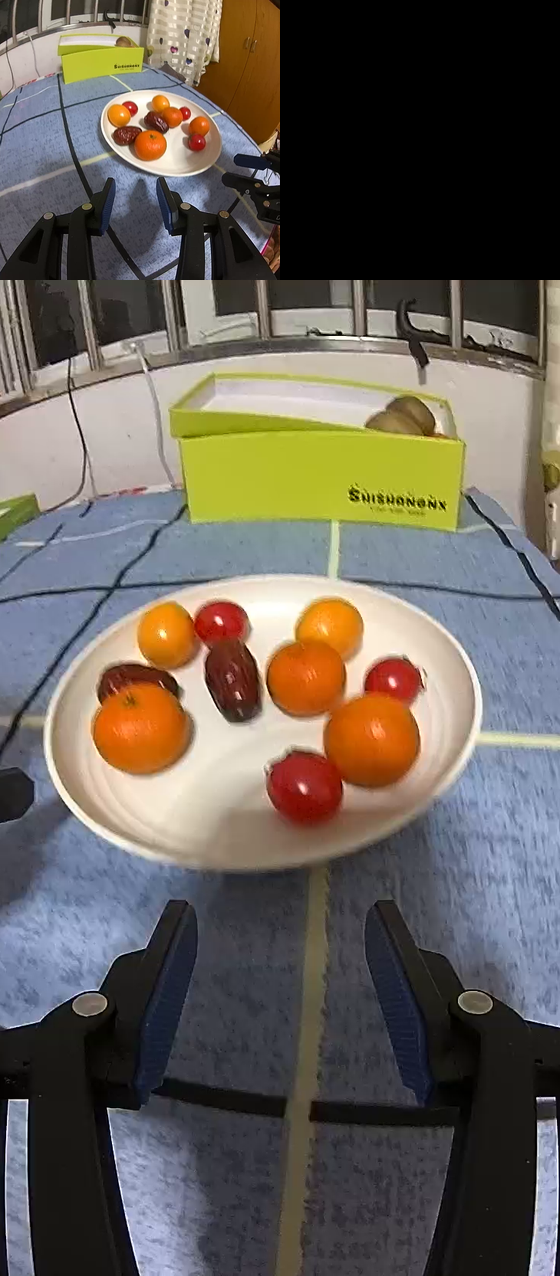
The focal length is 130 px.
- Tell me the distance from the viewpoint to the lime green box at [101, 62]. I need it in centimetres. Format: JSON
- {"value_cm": 34.6}
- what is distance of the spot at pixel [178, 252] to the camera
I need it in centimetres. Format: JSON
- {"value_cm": 9.5}
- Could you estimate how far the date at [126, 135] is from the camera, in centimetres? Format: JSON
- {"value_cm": 17.3}
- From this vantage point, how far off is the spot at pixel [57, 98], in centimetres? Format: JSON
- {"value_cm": 26.9}
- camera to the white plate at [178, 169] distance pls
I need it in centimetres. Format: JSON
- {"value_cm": 16.2}
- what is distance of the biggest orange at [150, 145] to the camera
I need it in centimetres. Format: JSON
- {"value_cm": 15.2}
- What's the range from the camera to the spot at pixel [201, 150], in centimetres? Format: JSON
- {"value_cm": 19.0}
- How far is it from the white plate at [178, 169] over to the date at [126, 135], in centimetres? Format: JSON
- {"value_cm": 8.0}
